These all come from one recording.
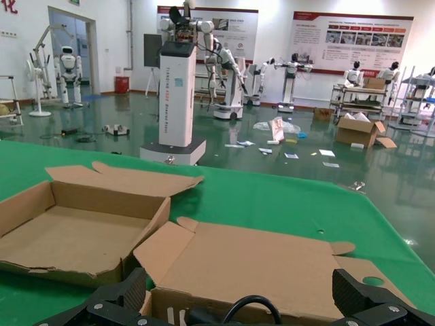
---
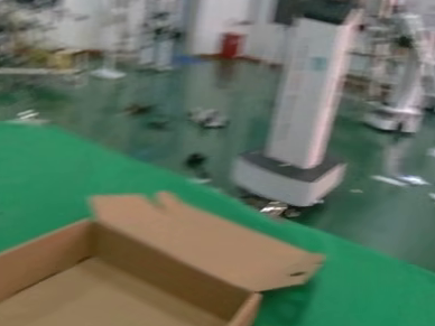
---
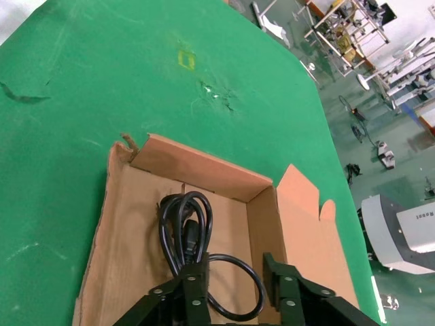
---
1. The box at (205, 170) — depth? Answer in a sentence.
I'd say 1.0 ft.
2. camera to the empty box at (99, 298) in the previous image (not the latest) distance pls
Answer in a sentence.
Its depth is about 1.7 ft.
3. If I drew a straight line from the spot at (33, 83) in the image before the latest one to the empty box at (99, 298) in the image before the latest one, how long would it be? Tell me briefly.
approx 15.3 ft
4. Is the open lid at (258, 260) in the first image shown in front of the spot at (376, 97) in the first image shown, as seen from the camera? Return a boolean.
True
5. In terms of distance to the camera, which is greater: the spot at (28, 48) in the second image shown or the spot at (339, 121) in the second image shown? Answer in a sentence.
The spot at (339, 121) in the second image shown, it's more distant.
